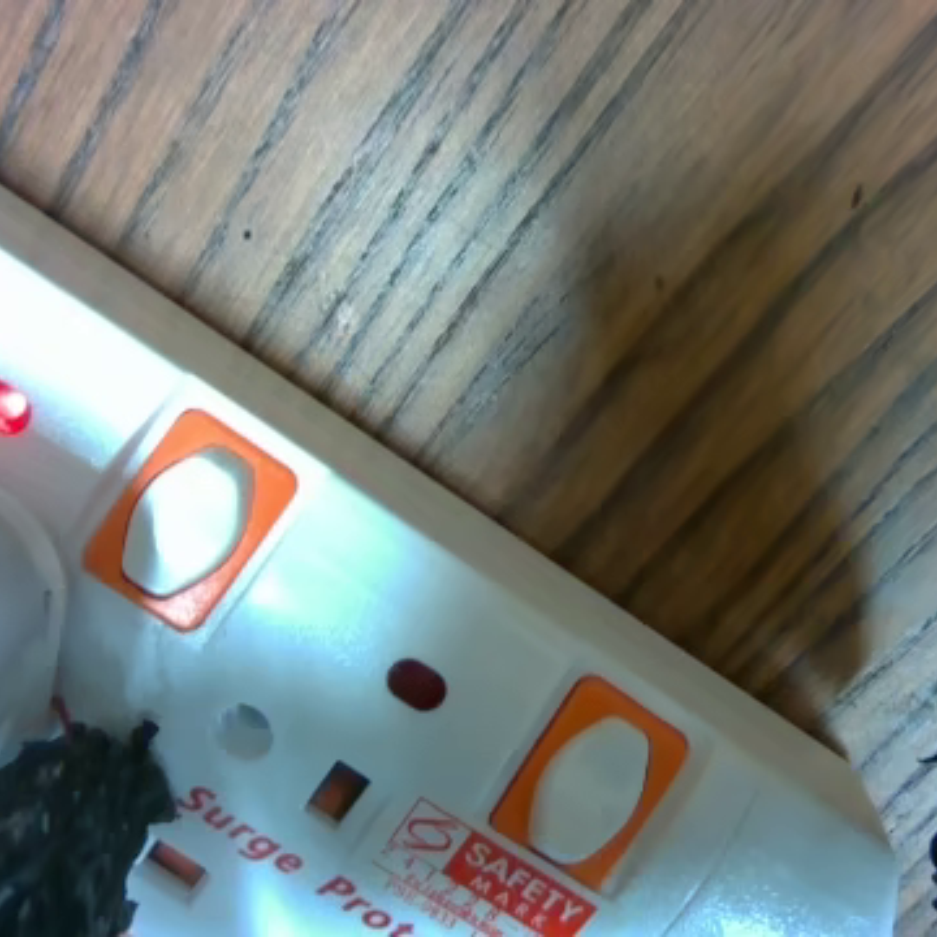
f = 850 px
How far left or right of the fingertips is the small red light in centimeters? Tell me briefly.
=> Close to 6.1 cm left.
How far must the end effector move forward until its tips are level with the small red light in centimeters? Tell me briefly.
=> About 1.4 cm along the axis.
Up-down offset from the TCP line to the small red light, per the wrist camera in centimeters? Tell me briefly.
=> Around 3.8 cm up, I think.
